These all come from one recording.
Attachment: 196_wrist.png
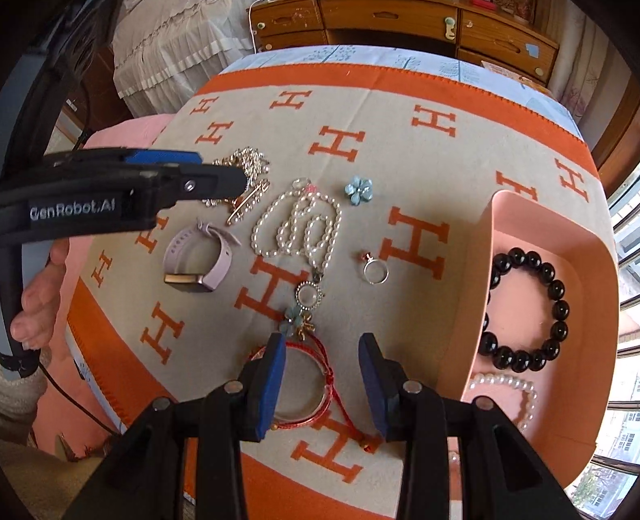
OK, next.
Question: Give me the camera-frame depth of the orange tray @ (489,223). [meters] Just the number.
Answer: 0.114

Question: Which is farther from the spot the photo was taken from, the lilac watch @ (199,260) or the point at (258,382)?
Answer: lilac watch @ (199,260)

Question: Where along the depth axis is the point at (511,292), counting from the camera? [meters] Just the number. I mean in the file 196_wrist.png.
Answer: 0.133

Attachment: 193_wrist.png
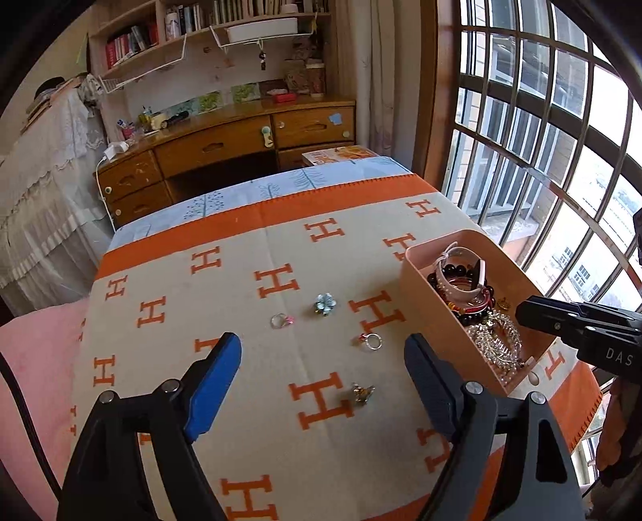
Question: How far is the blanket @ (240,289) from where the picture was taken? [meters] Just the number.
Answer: 0.282

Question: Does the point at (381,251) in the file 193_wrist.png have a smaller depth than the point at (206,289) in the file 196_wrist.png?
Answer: No

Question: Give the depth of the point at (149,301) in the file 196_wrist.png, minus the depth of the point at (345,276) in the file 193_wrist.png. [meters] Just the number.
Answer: -0.090

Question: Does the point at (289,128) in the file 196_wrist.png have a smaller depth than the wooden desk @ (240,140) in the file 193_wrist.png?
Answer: Yes

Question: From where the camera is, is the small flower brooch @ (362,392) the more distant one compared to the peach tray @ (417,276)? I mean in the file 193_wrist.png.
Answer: No

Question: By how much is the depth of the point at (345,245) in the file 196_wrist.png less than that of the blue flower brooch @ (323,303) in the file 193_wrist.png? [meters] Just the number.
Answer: 0.074

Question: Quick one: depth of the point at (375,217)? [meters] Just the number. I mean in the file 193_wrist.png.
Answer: 0.359

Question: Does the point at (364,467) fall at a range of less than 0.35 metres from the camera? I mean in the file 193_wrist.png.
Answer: Yes

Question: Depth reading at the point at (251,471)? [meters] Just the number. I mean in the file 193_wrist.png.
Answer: 0.149

